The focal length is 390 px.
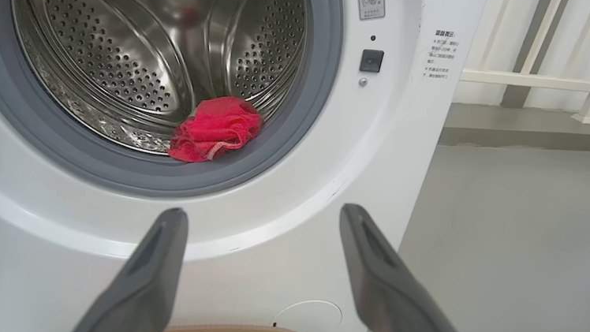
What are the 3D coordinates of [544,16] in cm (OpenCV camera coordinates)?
(91.9, -55.2, 145.7)

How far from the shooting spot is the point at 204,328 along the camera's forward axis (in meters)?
0.457

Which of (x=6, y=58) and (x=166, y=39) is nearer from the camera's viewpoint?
(x=6, y=58)

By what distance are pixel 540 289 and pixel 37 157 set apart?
0.926 m

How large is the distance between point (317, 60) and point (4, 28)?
11.06 inches

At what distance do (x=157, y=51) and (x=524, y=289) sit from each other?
2.830 ft

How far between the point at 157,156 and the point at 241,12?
0.348 meters

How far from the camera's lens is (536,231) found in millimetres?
999

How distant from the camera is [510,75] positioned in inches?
58.92

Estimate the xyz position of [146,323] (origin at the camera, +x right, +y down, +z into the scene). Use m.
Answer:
(-0.031, 0.033, 0.078)

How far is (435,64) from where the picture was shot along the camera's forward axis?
38.4 centimetres

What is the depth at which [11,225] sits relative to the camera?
14.70 inches

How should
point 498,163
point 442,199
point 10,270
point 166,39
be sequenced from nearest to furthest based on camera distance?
1. point 10,270
2. point 166,39
3. point 442,199
4. point 498,163

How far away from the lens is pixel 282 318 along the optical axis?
1.747 ft

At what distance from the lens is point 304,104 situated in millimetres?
394

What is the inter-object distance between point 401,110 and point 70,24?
0.570 metres

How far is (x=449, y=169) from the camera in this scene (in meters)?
1.239

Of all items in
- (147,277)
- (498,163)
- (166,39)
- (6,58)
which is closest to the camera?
(147,277)

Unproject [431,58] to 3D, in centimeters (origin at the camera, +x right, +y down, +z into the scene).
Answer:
(13.1, -10.3, 38.0)

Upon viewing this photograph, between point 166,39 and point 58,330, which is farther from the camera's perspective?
point 166,39

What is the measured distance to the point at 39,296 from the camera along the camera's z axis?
42.5cm

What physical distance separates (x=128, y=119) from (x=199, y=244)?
38.8cm

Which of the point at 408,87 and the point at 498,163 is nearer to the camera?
the point at 408,87
